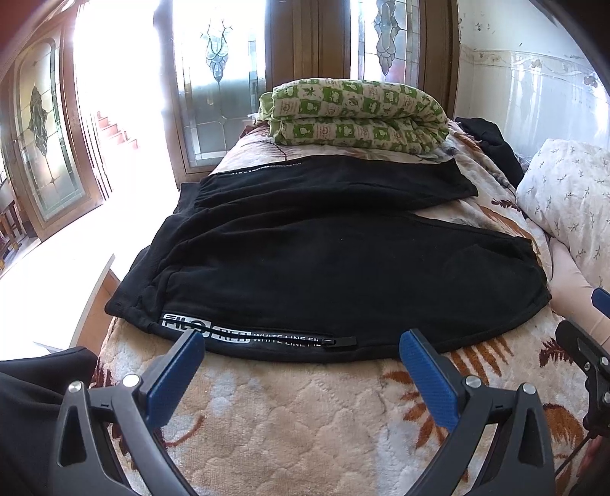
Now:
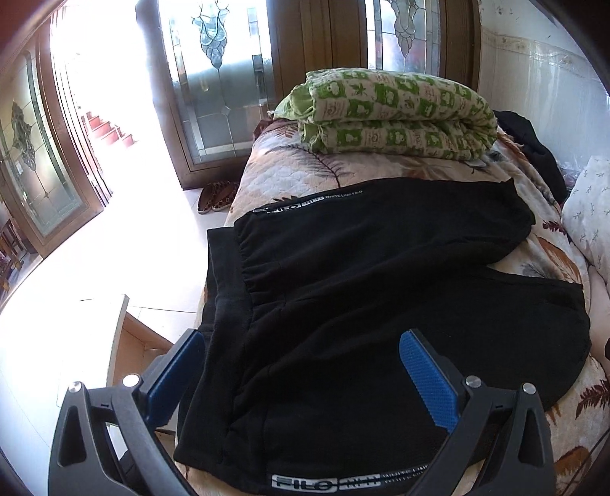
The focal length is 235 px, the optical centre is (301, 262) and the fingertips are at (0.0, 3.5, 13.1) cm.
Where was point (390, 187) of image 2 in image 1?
[327, 160]
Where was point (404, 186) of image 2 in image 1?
[340, 160]
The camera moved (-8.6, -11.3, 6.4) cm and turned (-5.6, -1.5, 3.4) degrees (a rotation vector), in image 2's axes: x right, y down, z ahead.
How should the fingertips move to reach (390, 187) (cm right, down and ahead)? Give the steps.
Match in image 1: (327, 160)
Lens distortion: too large to triangulate
Estimated depth ≈ 30.0 cm
Right of the camera ≈ 12.5 cm
Down from the camera ≈ -10.5 cm
From the fingertips = (right, down, depth) - fingertips = (12.5, -10.5, 30.0) - (0.0, 3.5, 13.1) = (12.5, -14.0, 16.9) cm
Would closing now pinch that exact spot? no
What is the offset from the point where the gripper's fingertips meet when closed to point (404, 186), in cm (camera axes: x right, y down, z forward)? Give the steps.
Match in image 1: (340, 160)
Lens distortion: too large to triangulate
Estimated depth ≈ 30.0 cm
Right of the camera ≈ 14.8 cm
Down from the camera ≈ -11.0 cm
From the fingertips = (right, down, depth) - fingertips = (14.8, -11.0, 30.0) - (0.0, 3.5, 13.1) = (14.8, -14.5, 16.9) cm
Would closing now pinch that exact spot? no
